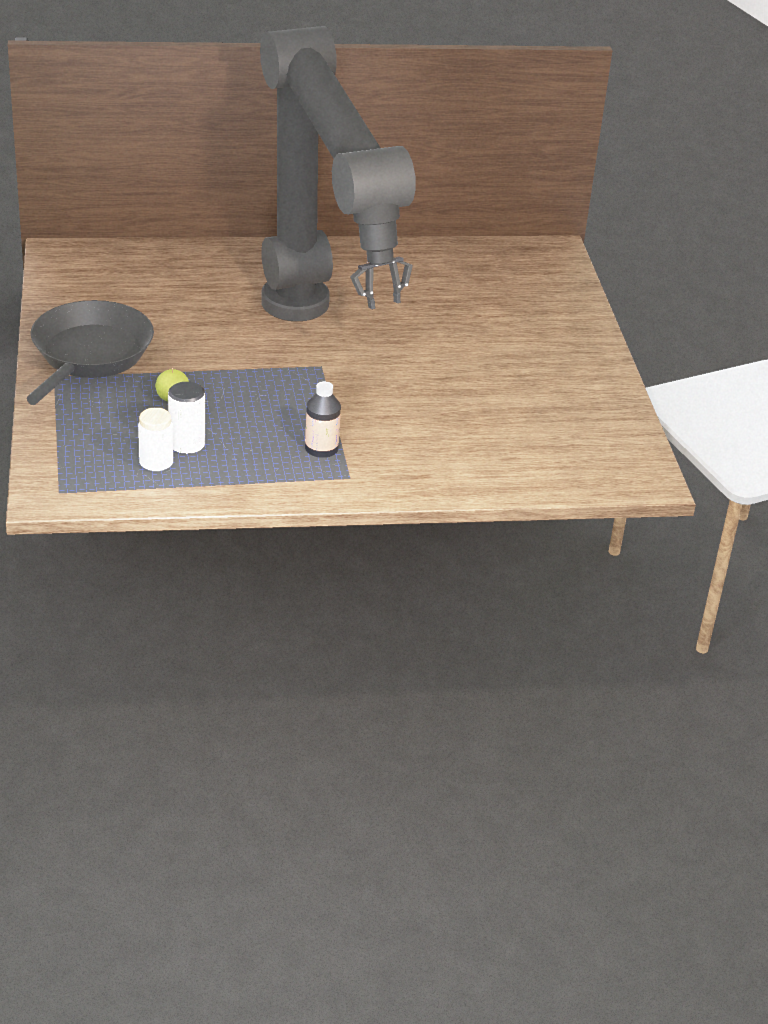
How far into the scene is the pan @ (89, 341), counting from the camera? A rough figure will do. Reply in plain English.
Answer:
About 12 feet from the camera.
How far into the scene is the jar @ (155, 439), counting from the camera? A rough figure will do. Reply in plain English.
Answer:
About 10 feet from the camera.
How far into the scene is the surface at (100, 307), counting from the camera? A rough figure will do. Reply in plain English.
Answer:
About 12 feet from the camera.
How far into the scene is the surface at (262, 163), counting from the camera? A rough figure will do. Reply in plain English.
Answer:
About 12 feet from the camera.
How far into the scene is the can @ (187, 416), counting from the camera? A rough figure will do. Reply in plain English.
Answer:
About 10 feet from the camera.
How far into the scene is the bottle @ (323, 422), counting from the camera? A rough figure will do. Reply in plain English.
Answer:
About 11 feet from the camera.
